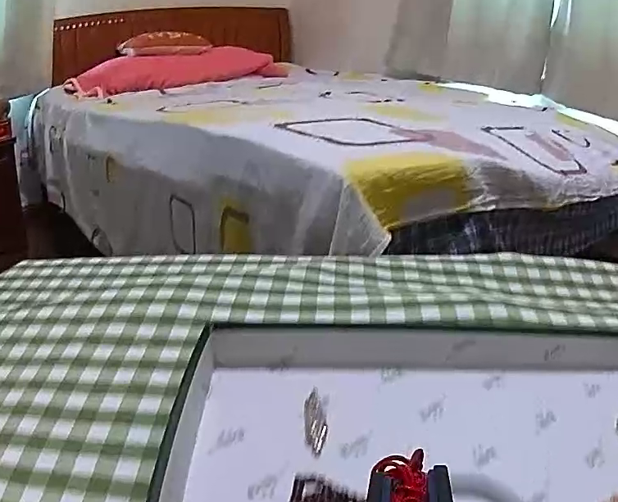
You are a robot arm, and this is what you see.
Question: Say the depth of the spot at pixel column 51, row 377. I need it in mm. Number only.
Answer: 338

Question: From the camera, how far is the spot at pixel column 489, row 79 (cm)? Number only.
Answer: 183.0

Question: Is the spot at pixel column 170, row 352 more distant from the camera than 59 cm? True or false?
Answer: False.

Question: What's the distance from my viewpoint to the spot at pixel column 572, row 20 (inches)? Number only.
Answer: 60.2

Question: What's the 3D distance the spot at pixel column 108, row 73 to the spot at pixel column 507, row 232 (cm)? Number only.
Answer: 179.7

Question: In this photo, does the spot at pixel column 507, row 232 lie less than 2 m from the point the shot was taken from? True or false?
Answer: True.

